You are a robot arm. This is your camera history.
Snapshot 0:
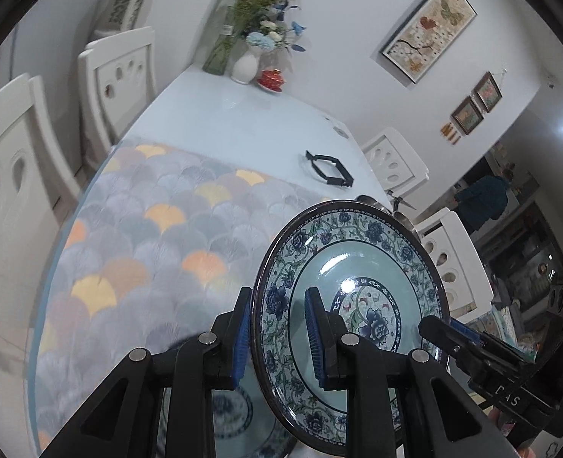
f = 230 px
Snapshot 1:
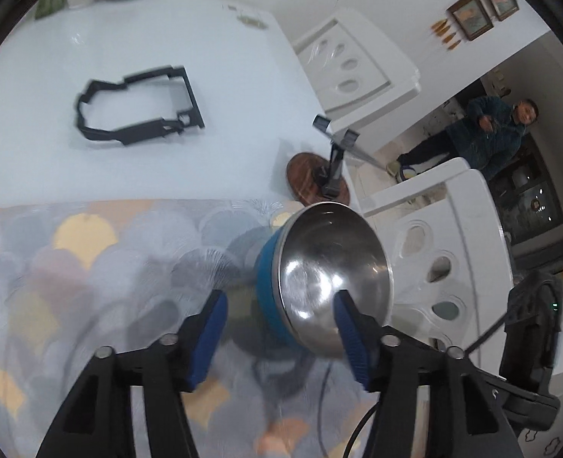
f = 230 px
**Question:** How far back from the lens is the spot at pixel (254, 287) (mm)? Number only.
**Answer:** 191

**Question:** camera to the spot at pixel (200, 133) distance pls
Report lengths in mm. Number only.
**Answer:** 230

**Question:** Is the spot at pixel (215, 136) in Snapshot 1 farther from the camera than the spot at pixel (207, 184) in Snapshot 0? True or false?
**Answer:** False

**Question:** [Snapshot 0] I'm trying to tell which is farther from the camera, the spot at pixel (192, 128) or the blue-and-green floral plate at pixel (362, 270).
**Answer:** spot at pixel (192, 128)

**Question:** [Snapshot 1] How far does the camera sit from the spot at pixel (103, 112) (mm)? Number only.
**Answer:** 178

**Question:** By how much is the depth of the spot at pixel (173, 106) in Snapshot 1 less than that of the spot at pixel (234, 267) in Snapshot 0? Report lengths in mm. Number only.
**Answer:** 77

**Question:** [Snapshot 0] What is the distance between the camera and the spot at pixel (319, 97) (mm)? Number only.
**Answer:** 958

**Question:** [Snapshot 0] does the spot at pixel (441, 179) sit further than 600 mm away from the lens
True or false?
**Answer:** True

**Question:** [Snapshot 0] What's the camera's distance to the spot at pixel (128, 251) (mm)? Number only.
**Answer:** 237

